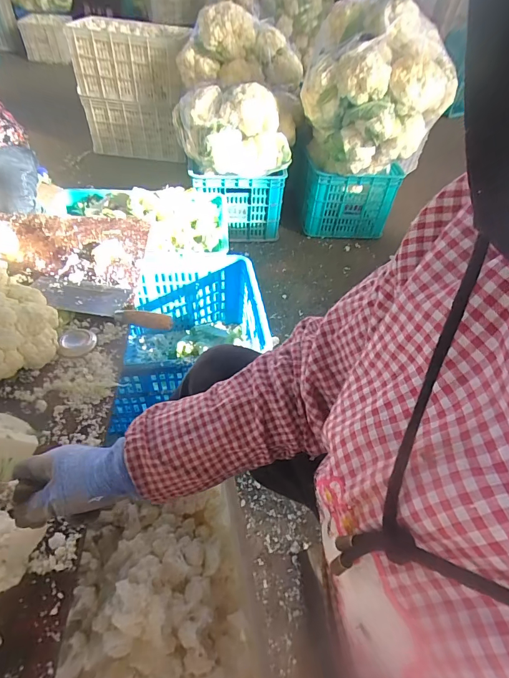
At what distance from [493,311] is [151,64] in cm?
165.4

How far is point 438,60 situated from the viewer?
1.050 metres

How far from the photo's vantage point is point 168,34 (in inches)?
52.94

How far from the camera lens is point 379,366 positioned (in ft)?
0.744

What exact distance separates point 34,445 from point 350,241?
1.360m

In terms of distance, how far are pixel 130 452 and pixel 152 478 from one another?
0.032m

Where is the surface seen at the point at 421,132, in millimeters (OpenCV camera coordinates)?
(535, -660, 1163)

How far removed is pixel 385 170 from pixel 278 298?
62.0cm

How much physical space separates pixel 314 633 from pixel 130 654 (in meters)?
0.356

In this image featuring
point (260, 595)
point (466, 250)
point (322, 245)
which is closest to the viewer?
point (466, 250)

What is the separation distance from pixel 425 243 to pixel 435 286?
0.042m

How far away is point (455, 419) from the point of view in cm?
17.1

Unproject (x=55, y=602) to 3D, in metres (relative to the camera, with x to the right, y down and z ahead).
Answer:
(-0.201, 0.267, 0.368)

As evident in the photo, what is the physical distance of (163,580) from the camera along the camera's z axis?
471 millimetres

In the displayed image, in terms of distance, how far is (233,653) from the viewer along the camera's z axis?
1.433 ft

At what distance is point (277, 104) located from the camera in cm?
115.5

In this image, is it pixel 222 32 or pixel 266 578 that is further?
pixel 222 32

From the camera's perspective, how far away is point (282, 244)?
1.437 meters

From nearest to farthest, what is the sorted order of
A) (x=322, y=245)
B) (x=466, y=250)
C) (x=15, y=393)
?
(x=466, y=250)
(x=15, y=393)
(x=322, y=245)

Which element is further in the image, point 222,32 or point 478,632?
point 222,32

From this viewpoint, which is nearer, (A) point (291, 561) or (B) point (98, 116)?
(A) point (291, 561)

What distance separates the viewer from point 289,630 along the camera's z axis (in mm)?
636

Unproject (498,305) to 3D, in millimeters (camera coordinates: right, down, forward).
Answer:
(111, -15, 166)
